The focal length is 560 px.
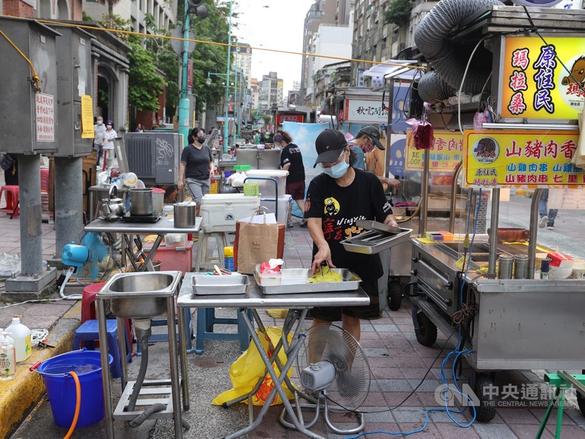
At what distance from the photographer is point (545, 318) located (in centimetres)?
383

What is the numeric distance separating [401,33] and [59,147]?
127ft

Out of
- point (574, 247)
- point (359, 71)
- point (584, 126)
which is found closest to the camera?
point (584, 126)

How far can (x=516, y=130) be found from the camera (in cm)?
372

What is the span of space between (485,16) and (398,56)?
4.22 metres

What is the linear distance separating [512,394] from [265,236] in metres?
2.80

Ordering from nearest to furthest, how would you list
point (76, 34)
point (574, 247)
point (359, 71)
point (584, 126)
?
point (584, 126) → point (574, 247) → point (76, 34) → point (359, 71)

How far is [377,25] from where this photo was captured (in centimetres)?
5182

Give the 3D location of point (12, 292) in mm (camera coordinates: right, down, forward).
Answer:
(-2806, 731, 5595)

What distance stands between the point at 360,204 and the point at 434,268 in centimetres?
117

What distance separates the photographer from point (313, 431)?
3.71m

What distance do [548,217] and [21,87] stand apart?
5499mm

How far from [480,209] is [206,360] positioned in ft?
8.99

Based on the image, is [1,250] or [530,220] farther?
[1,250]

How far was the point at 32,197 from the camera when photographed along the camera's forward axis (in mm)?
5735

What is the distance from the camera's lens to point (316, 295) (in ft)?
11.4

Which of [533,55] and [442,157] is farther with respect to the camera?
[442,157]

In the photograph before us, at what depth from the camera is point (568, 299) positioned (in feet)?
12.5

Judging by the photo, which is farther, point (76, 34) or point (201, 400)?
point (76, 34)

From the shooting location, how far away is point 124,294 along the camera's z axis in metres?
3.22

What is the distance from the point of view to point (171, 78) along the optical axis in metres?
34.8

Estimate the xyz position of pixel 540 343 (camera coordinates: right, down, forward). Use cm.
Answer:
(171, 86, 384)

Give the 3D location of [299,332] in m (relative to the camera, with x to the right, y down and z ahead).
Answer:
(0.05, 0.71, 3.53)
